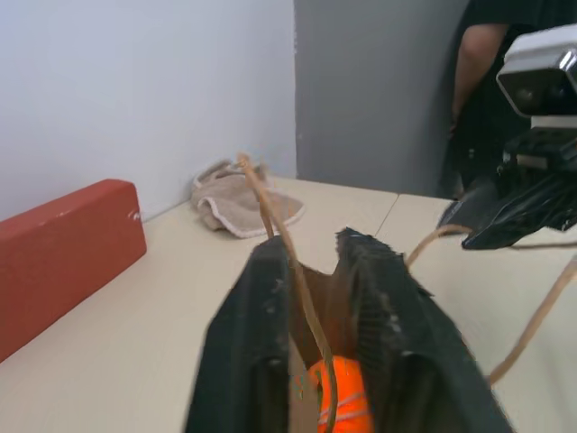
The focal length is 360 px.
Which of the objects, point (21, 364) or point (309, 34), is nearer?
point (21, 364)

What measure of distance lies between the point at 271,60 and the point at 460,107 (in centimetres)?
48.7

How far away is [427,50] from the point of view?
33.80 inches

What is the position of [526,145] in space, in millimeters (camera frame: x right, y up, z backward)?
(140, 43, -204)

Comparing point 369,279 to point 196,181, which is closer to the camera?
point 369,279

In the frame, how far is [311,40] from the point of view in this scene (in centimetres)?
91.2

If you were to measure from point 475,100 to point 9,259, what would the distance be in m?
0.965

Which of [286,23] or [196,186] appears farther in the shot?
[286,23]

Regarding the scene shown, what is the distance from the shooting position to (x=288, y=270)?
7.8 centimetres

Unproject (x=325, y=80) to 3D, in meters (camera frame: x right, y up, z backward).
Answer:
(0.099, 0.368, -0.943)

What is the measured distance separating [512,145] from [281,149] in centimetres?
79.7

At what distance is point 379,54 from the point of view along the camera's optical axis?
88.3 centimetres

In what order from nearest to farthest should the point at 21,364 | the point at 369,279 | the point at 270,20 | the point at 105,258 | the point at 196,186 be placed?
the point at 369,279 → the point at 21,364 → the point at 105,258 → the point at 196,186 → the point at 270,20

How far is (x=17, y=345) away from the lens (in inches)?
14.34

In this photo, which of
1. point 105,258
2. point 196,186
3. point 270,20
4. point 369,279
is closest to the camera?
point 369,279

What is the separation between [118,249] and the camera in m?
0.479

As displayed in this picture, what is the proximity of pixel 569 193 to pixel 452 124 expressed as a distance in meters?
0.799

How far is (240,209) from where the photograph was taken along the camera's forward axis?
61.1 cm

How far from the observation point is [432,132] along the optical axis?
0.923 meters

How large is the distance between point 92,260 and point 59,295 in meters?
0.055

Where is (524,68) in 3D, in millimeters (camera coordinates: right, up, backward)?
(129, 82, -191)

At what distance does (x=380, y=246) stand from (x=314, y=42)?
0.946 m

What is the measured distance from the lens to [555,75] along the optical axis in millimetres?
179
